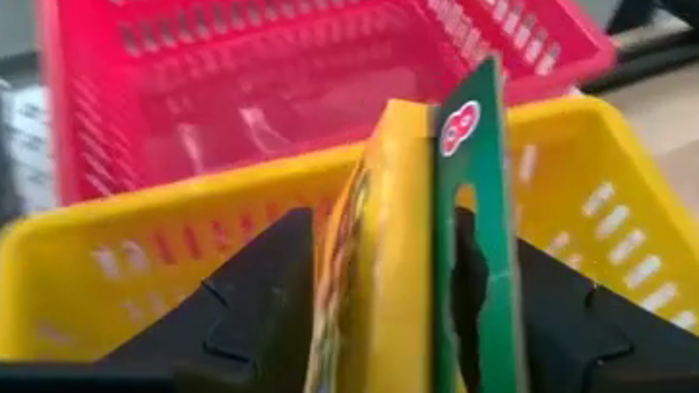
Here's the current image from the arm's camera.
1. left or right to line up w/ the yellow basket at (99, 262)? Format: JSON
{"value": "left"}
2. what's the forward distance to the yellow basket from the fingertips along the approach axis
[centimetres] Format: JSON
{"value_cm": 3}
